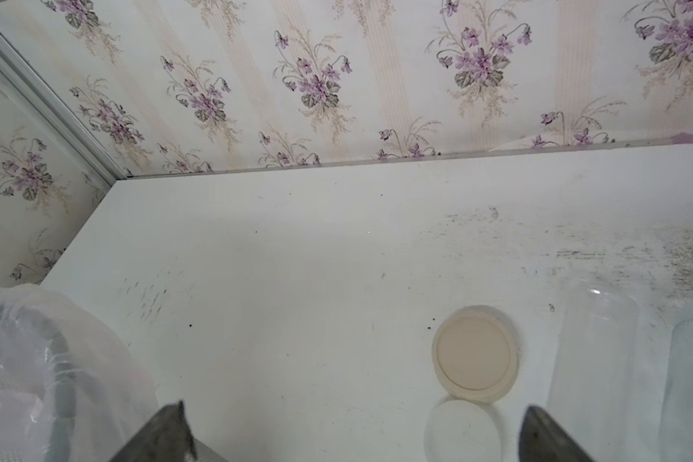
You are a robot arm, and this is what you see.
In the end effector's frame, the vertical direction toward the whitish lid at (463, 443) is down.
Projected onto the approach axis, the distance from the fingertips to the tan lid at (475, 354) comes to 23.5 cm.
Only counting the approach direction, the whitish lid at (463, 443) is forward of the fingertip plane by 17.3 cm.
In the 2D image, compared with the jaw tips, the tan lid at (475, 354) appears higher.
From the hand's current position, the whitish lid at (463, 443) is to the right.
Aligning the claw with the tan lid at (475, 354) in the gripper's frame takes 12.2 cm to the right and 22.4 cm down.
